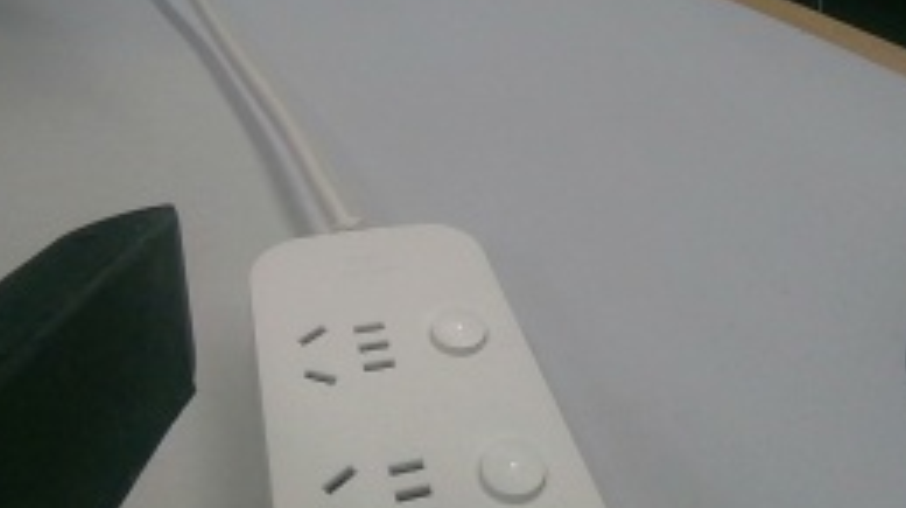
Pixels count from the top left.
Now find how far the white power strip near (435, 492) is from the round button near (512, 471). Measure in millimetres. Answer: approximately 17 millimetres
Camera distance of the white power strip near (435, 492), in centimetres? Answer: approximately 16.1 centimetres
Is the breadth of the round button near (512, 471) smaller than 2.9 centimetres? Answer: yep
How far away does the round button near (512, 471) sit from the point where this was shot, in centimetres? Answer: approximately 16.6 centimetres
